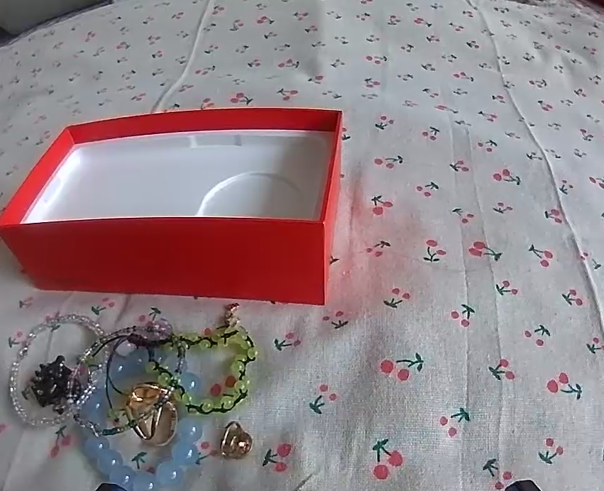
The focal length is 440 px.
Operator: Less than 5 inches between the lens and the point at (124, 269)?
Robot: No.
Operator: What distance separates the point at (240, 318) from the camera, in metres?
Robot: 0.207 metres.
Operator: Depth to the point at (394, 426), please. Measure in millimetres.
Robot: 166 millimetres.
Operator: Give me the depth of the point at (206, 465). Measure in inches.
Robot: 6.3 inches.
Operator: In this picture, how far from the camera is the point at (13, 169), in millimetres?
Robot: 327 millimetres.
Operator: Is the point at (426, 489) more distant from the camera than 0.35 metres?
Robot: No.
